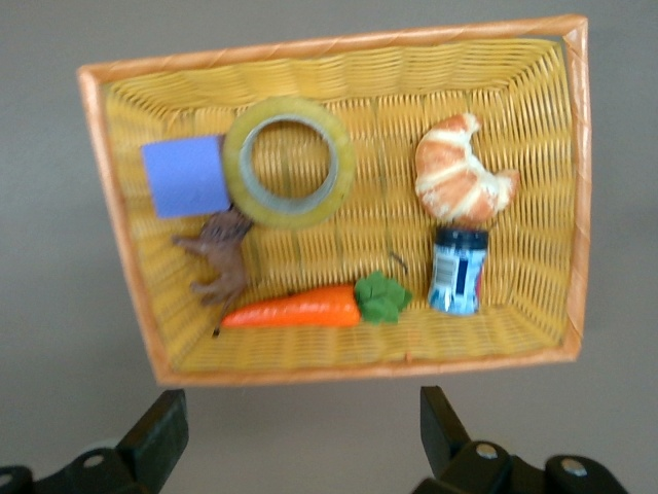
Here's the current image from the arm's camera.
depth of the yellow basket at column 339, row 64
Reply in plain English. The depth is 0.316 meters.
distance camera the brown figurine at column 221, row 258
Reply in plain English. Approximately 0.380 meters.
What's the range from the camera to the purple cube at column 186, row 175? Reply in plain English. The camera is 0.322 meters from the purple cube at column 186, row 175.
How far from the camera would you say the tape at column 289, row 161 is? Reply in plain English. Depth: 0.380 meters.
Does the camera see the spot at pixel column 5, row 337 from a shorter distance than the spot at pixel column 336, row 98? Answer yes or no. No.
